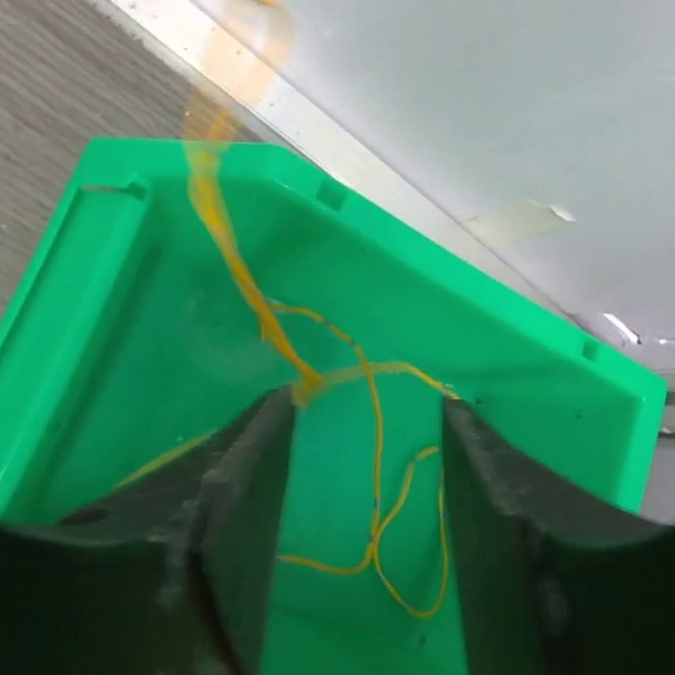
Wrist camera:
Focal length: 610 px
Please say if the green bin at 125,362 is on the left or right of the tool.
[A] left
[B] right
[A] left
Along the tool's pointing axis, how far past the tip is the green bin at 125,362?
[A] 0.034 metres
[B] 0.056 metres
[A] 0.034 metres
